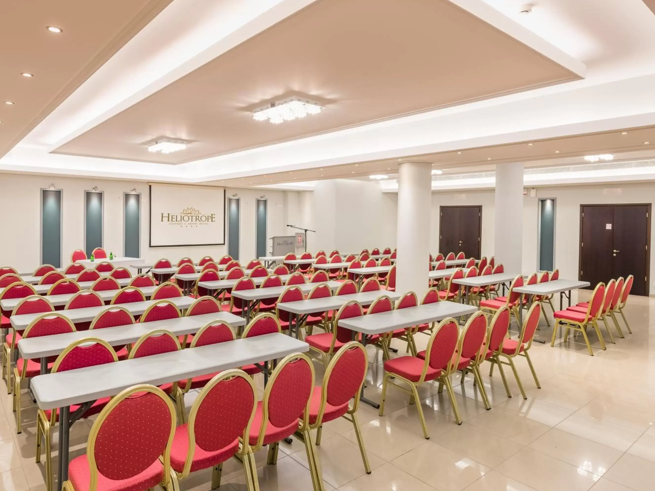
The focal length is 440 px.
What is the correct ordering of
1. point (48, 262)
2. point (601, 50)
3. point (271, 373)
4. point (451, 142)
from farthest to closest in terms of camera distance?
point (48, 262) → point (451, 142) → point (601, 50) → point (271, 373)

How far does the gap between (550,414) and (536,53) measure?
3.63 metres

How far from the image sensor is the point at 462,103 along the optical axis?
5703 millimetres

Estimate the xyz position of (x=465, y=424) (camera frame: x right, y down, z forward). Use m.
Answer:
(1.38, 1.80, 4.35)

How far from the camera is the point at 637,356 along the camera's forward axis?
668 cm

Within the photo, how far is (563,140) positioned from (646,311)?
641cm

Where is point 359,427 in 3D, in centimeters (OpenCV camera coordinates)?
(31, 176, 420)

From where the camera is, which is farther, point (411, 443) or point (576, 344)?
point (576, 344)

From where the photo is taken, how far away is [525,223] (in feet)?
49.4

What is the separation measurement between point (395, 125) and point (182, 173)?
9.01 meters

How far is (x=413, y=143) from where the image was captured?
8056 millimetres

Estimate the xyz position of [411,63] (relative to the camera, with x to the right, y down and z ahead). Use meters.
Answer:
(0.83, -1.80, 4.30)

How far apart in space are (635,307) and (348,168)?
7.94 meters

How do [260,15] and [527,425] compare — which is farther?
[527,425]

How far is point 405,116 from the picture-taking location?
660 cm

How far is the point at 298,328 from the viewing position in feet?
19.1

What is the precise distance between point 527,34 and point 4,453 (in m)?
5.73

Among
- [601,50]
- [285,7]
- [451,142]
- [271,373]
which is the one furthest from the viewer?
[451,142]

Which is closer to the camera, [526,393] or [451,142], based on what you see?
[526,393]

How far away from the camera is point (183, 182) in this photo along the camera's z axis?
14.8m

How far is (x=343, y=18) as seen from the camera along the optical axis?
325 centimetres

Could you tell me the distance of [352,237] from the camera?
658 inches

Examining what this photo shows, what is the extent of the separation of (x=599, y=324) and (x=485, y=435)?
20.3 ft
